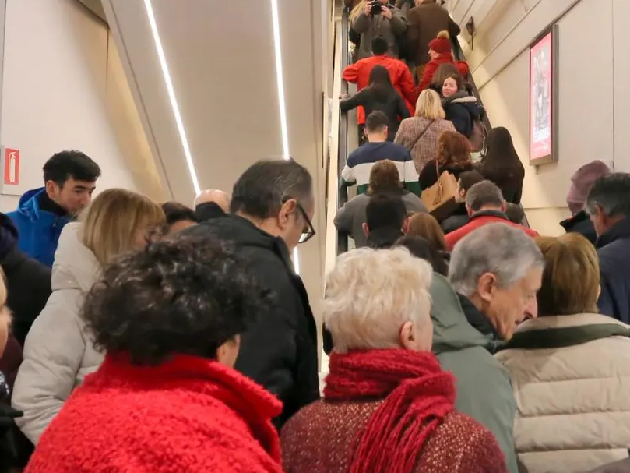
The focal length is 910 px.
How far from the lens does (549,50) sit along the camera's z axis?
767 centimetres

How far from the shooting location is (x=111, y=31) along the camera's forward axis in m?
7.91

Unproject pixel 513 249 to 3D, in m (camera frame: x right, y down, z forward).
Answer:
(0.54, 0.03, 2.43)

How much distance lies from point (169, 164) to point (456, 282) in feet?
22.3

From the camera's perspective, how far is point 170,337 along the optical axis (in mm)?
1440

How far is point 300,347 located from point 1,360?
3.48 ft

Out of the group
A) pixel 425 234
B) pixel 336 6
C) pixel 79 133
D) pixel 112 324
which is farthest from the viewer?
pixel 336 6

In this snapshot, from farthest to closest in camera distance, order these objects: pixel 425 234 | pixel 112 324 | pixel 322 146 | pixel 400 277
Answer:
pixel 322 146 > pixel 425 234 > pixel 400 277 > pixel 112 324

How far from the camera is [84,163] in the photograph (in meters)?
4.31

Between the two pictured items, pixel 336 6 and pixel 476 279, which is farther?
pixel 336 6

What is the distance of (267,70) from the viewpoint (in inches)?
327

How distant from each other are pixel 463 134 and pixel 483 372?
6.78 m

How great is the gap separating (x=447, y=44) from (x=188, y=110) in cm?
312

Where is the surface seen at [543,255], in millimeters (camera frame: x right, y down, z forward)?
(609, 51, 2390)

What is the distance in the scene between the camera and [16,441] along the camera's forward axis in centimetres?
194

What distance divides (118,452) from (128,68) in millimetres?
7130

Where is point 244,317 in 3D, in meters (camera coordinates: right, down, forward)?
(-0.11, 0.14, 1.55)

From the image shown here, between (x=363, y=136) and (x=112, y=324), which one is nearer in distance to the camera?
(x=112, y=324)

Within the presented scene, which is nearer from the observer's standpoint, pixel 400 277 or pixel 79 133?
pixel 400 277

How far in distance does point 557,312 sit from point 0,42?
5.09 metres

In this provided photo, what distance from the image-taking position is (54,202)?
14.7 ft

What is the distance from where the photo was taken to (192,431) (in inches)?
52.6

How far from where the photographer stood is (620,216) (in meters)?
3.66
